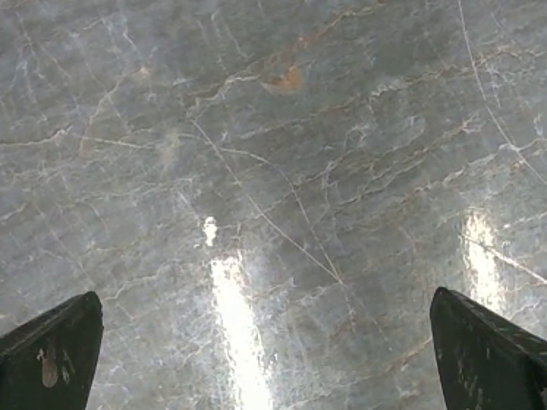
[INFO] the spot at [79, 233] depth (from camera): 340 mm.
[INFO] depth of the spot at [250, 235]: 339 mm.
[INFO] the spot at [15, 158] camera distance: 338 mm.
